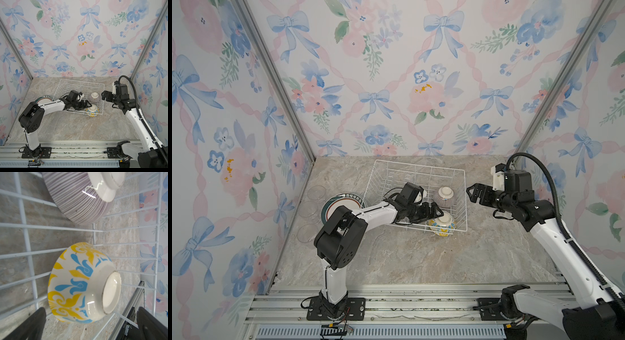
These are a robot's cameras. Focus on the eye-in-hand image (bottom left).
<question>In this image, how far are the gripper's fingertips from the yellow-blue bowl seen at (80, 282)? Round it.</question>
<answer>around 3cm</answer>
